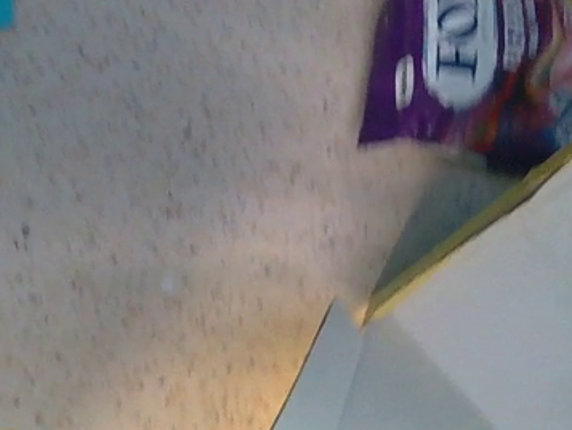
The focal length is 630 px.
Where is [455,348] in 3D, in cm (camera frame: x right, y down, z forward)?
(7.5, 6.0, 28.7)

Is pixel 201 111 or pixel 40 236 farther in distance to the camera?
pixel 201 111

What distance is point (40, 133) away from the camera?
0.26 meters

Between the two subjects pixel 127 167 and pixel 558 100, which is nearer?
pixel 127 167

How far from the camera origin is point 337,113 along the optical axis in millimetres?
322

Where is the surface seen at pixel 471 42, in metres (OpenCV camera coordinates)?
(0.087, -0.081, 0.309)

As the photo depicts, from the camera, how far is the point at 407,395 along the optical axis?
0.28 metres

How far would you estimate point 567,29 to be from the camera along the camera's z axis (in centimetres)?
33.0

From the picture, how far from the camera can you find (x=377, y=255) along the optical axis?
0.31 metres

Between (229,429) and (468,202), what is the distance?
0.17m

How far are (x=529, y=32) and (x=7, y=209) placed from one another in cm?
25.7

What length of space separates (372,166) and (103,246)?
14.2 centimetres

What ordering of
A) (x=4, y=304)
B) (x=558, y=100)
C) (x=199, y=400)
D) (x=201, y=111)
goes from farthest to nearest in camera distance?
(x=558, y=100)
(x=201, y=111)
(x=199, y=400)
(x=4, y=304)

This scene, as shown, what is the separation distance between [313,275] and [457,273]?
64 mm

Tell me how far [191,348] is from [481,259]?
0.429ft

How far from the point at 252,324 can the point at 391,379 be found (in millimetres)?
67

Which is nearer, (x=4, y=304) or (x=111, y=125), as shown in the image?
(x=4, y=304)

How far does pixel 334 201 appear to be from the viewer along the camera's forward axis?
0.31m

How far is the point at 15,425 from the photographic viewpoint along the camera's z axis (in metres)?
0.23

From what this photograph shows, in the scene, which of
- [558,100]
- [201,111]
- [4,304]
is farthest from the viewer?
[558,100]

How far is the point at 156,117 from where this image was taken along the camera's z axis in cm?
28.3

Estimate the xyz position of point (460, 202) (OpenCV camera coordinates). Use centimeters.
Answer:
(9.1, -0.6, 34.0)

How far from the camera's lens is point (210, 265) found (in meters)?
0.28
